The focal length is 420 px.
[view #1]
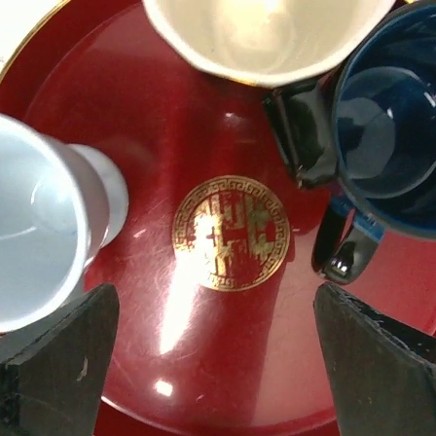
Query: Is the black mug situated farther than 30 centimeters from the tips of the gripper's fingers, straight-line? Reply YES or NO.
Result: NO
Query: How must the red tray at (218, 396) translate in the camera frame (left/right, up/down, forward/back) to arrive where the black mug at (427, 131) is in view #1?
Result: Right: 10.5 centimeters, up: 15.6 centimeters, back: 6.2 centimeters
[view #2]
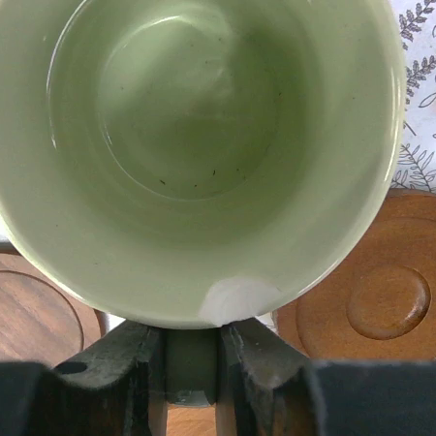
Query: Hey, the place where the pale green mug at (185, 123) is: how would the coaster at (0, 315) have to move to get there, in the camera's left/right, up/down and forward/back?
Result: Right: 9.2 centimeters, up: 7.5 centimeters, back: 6.9 centimeters
